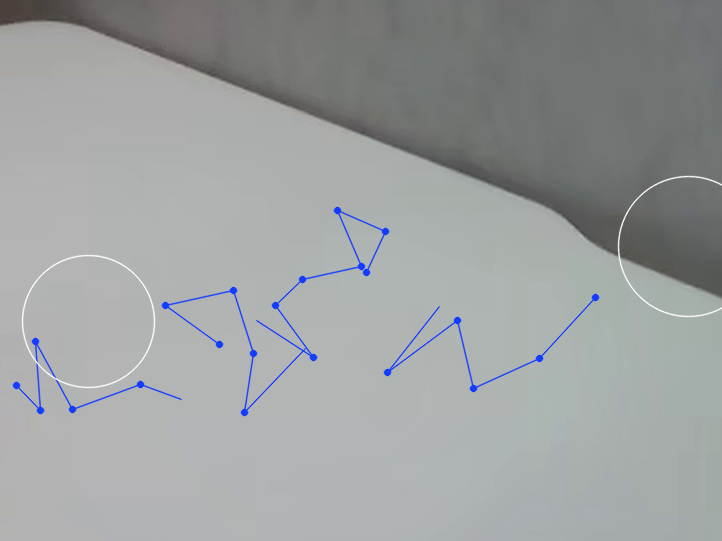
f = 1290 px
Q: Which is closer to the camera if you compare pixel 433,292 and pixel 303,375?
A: pixel 303,375
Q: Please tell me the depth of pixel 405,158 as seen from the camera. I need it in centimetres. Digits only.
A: 70.8
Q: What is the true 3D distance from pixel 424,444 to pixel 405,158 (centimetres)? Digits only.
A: 29.0
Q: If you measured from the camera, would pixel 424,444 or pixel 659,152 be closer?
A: pixel 424,444
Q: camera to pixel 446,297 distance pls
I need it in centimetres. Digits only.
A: 55.4
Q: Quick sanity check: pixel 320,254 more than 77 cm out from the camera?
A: no
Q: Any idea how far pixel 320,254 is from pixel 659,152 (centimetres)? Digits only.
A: 17.3
